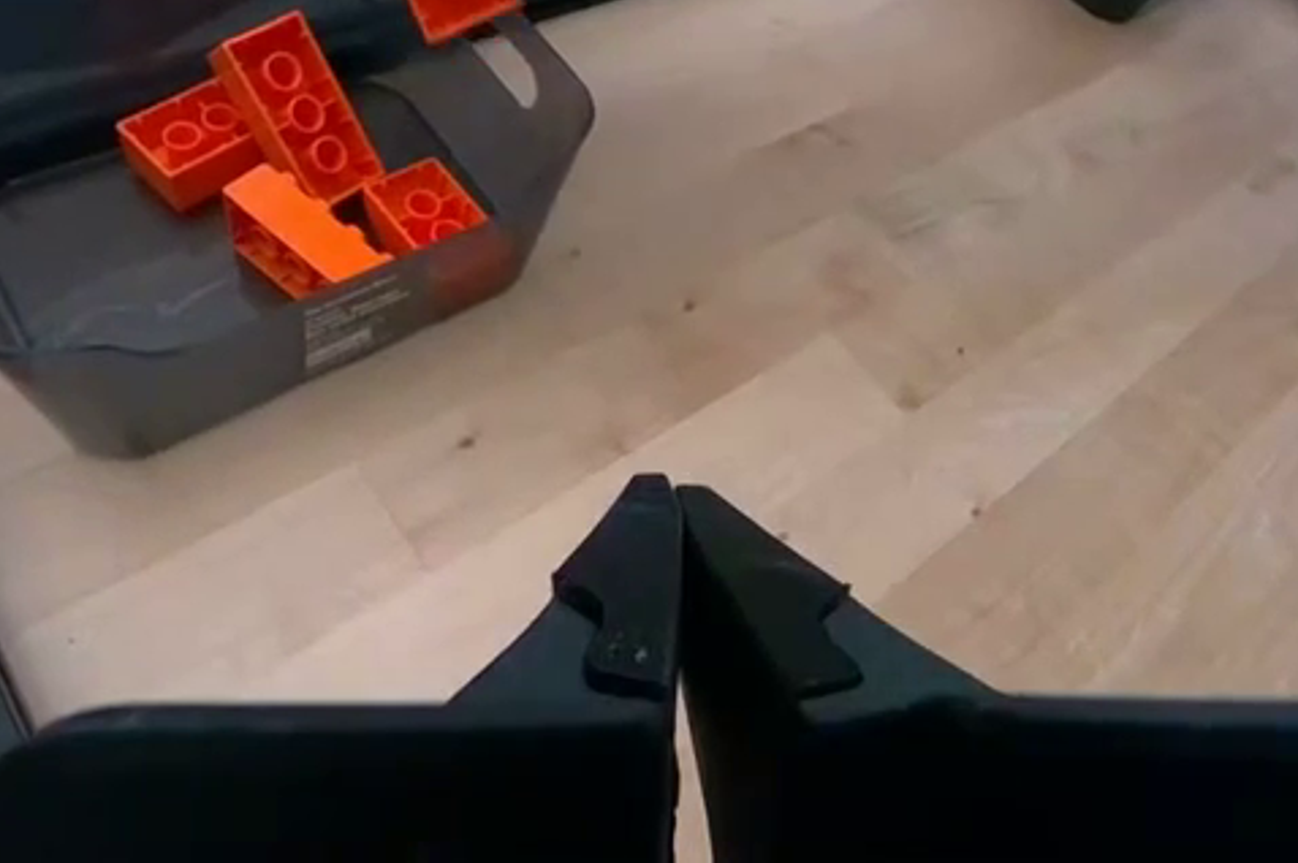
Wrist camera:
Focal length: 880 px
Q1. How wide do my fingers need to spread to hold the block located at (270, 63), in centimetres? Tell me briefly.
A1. Just about 4 centimetres.

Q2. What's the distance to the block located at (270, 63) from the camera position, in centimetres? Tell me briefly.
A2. I'd estimate 31 centimetres.

